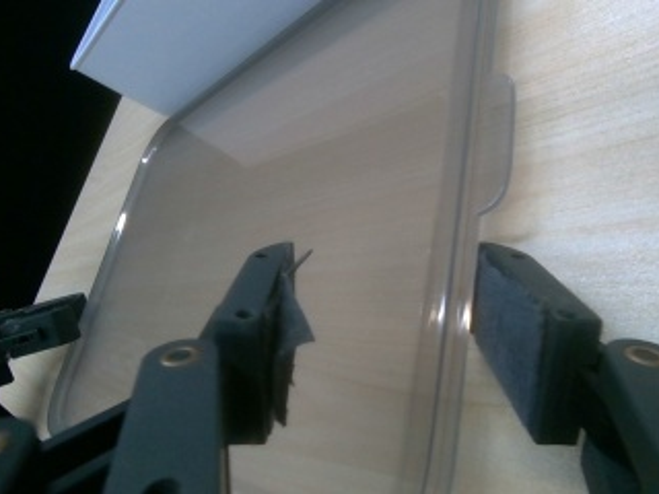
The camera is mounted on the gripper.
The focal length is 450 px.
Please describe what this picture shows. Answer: A dark two-fingered gripper is positioned over a transparent plastic lid or tray on a light wood-grain surface, with a white object near the top left.
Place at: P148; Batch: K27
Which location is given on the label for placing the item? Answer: The label gives the location as P148.
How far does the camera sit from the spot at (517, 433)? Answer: 8.6 cm
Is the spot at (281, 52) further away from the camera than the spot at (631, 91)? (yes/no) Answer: yes
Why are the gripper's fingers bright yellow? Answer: They are not yellow; they are dark grey or black.
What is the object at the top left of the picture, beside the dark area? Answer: It is a plain white object with flat sides and a straight edge, resembling a box.
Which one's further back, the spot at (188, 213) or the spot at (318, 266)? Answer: the spot at (188, 213)
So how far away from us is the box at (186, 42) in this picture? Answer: 29.8 cm
